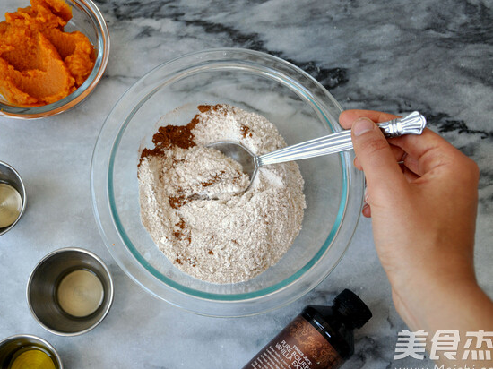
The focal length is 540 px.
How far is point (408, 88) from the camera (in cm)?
48.4
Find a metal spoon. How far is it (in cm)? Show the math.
Location: (313, 145)
Opposite edges: (207, 145), (424, 124)
Size in the image = √((424 − 207)² + (145 − 124)²) = 218 px
True size ≈ 15.8 cm
Distance = focal length × true size ÷ size in the image = 540 × 15.8 ÷ 218 = 39.1 cm
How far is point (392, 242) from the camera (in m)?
0.363
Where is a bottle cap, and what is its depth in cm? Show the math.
Location: (352, 309)
Opposite edges: (339, 294), (364, 322)
Size in the image = √((364 − 339)² + (322 − 294)²) = 38 px
True size ≈ 3.0 cm
Distance = focal length × true size ÷ size in the image = 540 × 3.0 ÷ 38 = 42.6 cm
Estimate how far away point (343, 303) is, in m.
0.428
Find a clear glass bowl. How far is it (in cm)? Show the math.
Location: (247, 94)
Opposite edges: (126, 91), (333, 266)
Size in the image = √((333 − 126)² + (266 − 91)²) = 271 px
True size ≈ 22.8 cm
Distance = focal length × true size ÷ size in the image = 540 × 22.8 ÷ 271 = 45.4 cm
